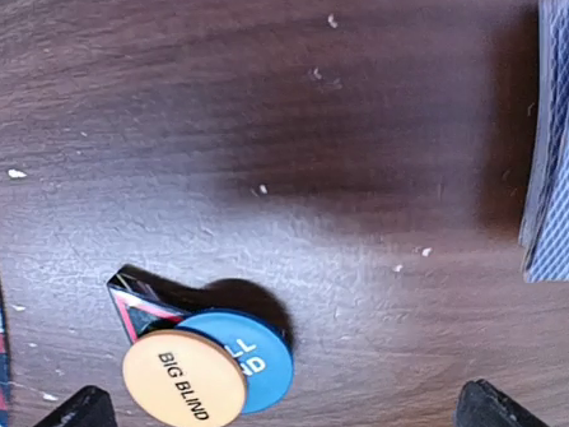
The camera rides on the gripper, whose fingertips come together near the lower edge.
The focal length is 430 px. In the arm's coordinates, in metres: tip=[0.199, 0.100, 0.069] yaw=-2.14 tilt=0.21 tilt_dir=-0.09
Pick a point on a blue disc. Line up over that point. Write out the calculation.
Blue disc: pixel (262, 354)
Where the gripper would land: (300, 293)
Offset right in the picture ≈ -0.013 m
Offset up in the picture ≈ -0.019 m
Picture right, in the arm's axes = (cos(yaw), sin(yaw)) = (cos(-2.14), sin(-2.14)) = (-0.539, -0.842)
Picture up, in the arm's axes = (-sin(yaw), cos(yaw)) = (0.842, -0.539)
Move = offset right * picture right + offset up * picture up = -0.013 * (-0.539, -0.842) + (-0.019) * (0.842, -0.539) = (-0.009, 0.021) m
Target = tip + move = (0.199, 0.100) + (-0.009, 0.021) = (0.190, 0.121) m
Distance to move = sqrt((-0.009)^2 + 0.021^2) = 0.023 m
Lined up to begin with (within 0.02 m)? 0.023 >= 0.02, so no
